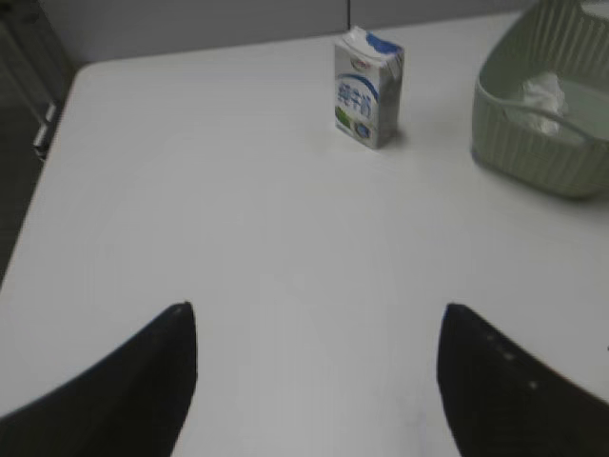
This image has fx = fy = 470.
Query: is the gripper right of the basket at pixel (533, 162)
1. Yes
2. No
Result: 2
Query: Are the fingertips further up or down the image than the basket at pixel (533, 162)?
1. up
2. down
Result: 2
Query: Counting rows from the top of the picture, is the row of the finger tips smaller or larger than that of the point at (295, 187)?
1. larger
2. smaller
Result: 1
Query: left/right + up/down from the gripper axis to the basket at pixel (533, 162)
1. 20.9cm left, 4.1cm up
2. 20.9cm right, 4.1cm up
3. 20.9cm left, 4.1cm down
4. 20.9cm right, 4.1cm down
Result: 4
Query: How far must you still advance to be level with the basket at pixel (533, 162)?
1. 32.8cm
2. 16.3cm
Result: 1
